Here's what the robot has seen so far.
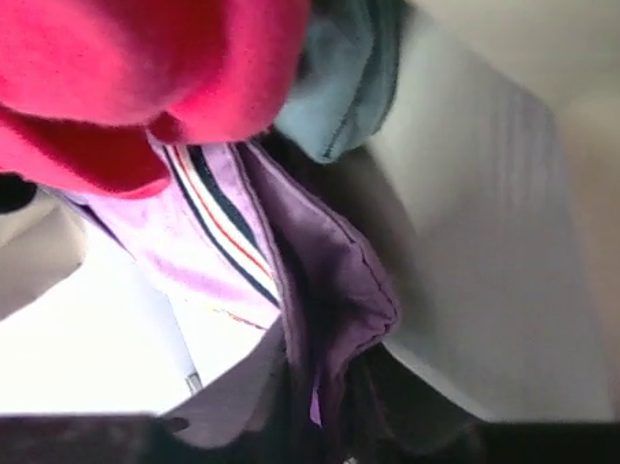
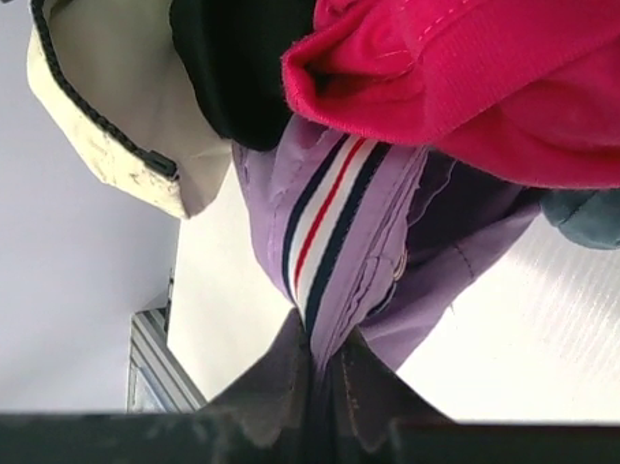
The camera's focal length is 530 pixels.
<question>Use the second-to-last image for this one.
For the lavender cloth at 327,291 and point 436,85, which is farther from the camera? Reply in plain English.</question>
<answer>My answer is the lavender cloth at 327,291.</answer>
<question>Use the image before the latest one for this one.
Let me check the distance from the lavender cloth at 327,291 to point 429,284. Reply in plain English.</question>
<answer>22 millimeters</answer>
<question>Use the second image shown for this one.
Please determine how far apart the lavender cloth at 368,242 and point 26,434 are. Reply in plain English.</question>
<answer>Estimated: 87 millimeters.</answer>
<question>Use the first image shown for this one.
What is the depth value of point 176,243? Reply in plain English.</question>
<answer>It's 151 millimeters away.</answer>
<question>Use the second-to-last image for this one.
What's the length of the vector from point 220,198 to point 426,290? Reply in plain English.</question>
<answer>About 49 millimeters.</answer>
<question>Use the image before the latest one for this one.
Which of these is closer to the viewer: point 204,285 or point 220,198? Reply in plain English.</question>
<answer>Should be point 220,198.</answer>
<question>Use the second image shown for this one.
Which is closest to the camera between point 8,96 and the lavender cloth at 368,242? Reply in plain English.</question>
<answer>Should be the lavender cloth at 368,242.</answer>
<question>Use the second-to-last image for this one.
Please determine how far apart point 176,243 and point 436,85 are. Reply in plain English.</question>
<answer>That's roughly 93 millimeters.</answer>
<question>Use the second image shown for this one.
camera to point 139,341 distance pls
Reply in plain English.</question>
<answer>Close to 645 millimeters.</answer>
